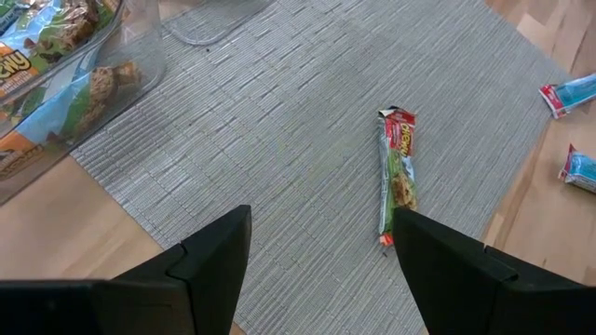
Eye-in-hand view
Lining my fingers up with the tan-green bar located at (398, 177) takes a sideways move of 8.2 cm right.
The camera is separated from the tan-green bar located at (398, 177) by 28.6 cm.
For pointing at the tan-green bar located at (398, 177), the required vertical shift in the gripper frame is down.
